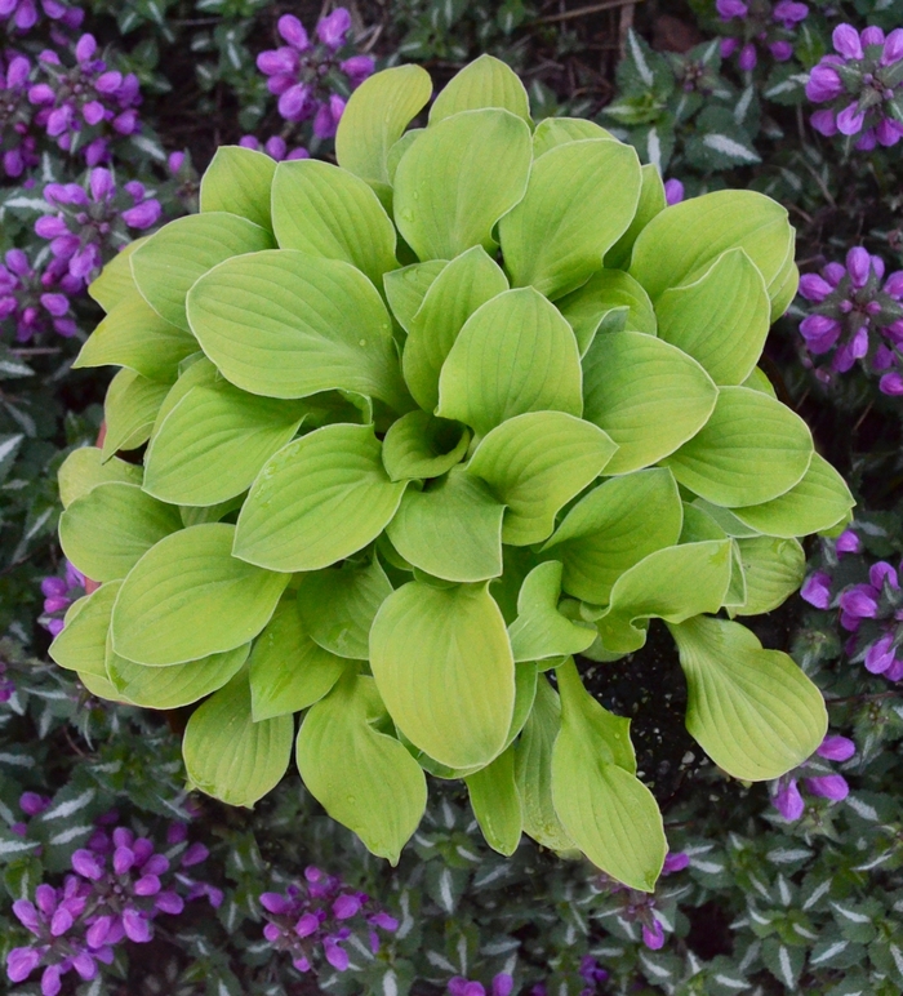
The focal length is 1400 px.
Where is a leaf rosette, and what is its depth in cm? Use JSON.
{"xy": [445, 470], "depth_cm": 37.2}
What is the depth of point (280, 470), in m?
0.351
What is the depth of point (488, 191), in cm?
38.0
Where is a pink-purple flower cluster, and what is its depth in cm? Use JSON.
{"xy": [320, 920], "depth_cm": 50.4}
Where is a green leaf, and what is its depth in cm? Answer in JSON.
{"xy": [604, 790], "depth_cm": 37.7}
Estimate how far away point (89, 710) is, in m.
0.512
